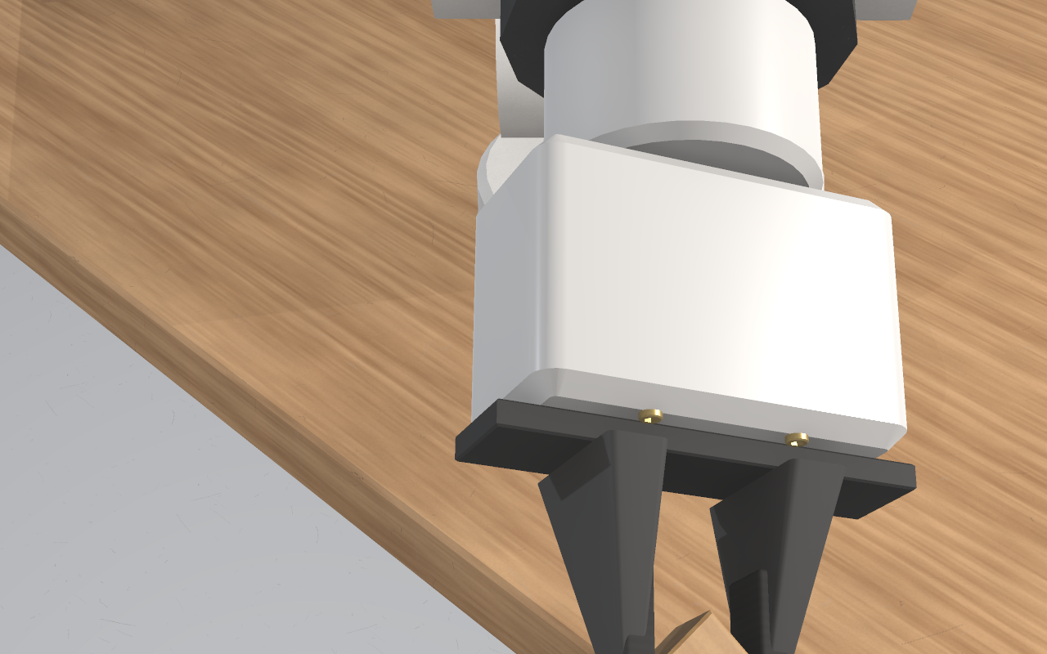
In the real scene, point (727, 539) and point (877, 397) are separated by 45 millimeters, point to point.
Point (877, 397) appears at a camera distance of 398 millimeters.
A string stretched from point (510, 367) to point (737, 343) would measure 48 millimeters.
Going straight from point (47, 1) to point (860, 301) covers 686 millimeters.
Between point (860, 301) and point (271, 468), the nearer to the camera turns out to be point (860, 301).
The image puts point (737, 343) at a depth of 389 millimeters.
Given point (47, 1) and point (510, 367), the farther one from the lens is point (47, 1).
